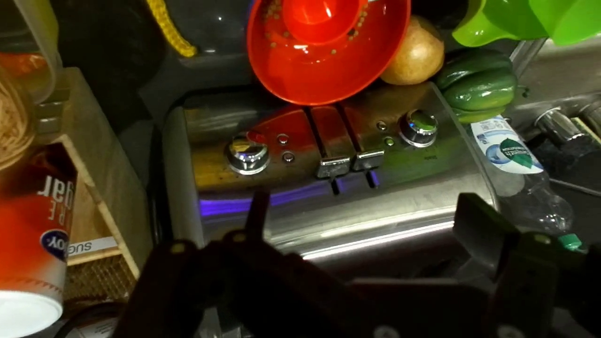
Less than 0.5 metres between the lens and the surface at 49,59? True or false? True
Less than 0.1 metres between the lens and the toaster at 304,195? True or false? False
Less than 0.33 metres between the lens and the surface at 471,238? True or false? True
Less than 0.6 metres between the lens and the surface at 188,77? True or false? True
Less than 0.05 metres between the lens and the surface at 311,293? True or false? False
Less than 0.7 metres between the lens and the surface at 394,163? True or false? True
